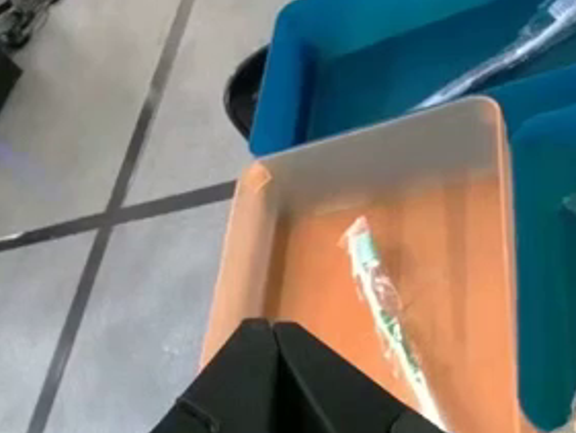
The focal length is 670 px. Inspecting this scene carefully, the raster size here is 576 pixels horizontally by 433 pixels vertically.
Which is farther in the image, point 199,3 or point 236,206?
point 199,3

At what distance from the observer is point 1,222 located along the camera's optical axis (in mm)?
2675

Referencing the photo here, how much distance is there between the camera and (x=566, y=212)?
0.410 metres

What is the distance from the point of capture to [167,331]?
179.5 cm

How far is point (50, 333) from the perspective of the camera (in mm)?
2059

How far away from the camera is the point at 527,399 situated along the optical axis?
303 mm

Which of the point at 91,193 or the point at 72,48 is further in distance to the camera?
the point at 72,48

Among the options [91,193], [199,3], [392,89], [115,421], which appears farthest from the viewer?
[199,3]

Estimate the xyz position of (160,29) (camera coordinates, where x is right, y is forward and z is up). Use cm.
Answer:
(-56.6, 291.4, 82.1)

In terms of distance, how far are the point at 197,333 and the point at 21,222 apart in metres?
1.224

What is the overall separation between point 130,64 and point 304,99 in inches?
96.52

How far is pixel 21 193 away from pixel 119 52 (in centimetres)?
80.1

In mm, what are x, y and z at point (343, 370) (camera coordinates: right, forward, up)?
(7, 86, -20)

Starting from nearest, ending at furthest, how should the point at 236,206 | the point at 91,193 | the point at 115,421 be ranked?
the point at 236,206 < the point at 115,421 < the point at 91,193

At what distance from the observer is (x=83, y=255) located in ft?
7.290

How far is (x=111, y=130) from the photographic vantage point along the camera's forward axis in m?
2.636

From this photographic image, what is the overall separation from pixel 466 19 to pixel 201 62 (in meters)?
2.091

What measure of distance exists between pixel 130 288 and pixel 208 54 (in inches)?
41.25

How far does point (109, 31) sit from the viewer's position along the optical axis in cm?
320.5

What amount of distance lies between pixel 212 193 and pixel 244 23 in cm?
83.7

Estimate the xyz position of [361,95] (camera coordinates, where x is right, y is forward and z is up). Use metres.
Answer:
(0.060, 0.579, 0.102)

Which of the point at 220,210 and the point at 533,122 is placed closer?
the point at 533,122

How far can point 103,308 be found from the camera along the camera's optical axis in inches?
78.54
